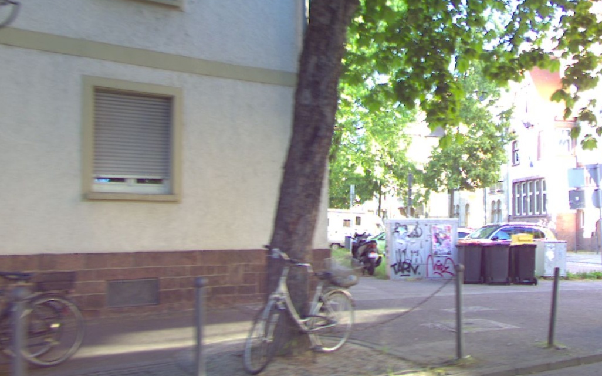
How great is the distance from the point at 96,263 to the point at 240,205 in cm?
247

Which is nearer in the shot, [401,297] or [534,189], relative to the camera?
[401,297]

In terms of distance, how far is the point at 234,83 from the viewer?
10.1 m

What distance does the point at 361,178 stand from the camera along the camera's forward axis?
45565 mm

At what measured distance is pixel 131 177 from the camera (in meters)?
9.35

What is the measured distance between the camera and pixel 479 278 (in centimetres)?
1455

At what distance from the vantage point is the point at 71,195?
8.71 meters

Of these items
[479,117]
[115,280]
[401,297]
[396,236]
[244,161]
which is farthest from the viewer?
[479,117]

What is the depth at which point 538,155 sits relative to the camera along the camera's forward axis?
41181 mm

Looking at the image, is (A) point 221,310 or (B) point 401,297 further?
(B) point 401,297

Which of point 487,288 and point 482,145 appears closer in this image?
point 487,288

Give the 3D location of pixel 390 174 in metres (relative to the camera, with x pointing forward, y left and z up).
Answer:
(42.87, -6.67, 0.95)

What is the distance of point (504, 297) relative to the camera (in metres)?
11.2

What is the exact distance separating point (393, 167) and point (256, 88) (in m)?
34.2

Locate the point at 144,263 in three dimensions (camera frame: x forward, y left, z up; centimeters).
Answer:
(910, 241, -113)

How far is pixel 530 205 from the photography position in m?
42.5

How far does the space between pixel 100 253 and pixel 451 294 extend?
6.62 m

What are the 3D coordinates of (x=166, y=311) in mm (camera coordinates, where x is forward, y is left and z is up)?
(9068, 2063, -1850)

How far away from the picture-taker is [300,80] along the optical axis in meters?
6.43

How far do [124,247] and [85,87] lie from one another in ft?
7.72

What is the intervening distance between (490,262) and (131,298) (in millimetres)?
9333

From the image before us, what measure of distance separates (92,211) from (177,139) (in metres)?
1.71

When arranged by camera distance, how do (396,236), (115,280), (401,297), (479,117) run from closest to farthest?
(115,280)
(401,297)
(396,236)
(479,117)
